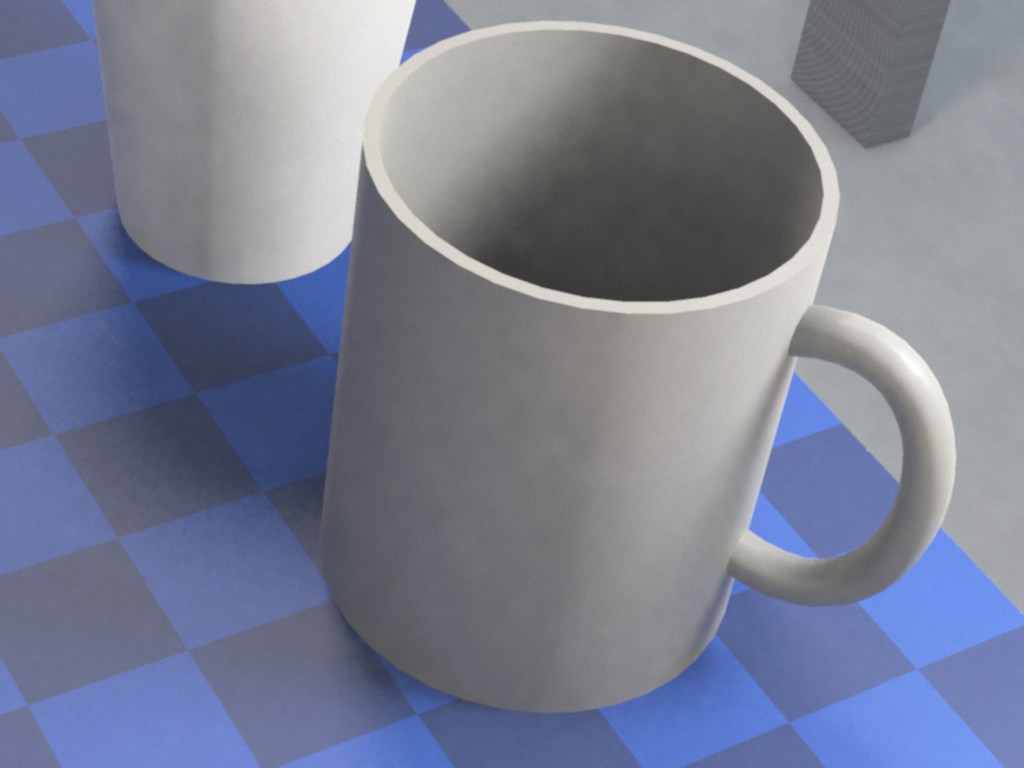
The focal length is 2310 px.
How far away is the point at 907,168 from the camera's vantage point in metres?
2.189

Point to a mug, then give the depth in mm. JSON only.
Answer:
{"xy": [573, 423], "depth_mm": 416}

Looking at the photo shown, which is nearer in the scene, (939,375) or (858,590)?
(858,590)

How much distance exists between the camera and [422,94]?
0.453 meters

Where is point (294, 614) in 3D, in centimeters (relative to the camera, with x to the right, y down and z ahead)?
(-4.5, 4.8, 48.1)

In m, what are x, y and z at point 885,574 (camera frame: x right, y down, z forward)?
(0.073, 0.037, 0.453)

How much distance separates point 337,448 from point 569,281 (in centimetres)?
7.2

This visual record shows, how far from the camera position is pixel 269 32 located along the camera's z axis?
499 millimetres

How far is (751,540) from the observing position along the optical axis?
0.471 metres

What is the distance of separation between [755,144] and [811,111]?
1.807 m

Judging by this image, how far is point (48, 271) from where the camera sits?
0.551 m

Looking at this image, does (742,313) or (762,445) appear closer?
(742,313)

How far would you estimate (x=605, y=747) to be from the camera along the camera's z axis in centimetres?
46.6

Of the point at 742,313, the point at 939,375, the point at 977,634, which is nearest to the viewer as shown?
the point at 742,313

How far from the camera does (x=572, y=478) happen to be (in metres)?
0.426

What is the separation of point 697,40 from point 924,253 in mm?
361

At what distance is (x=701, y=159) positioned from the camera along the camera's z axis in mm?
474

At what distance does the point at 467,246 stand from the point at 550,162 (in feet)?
0.086
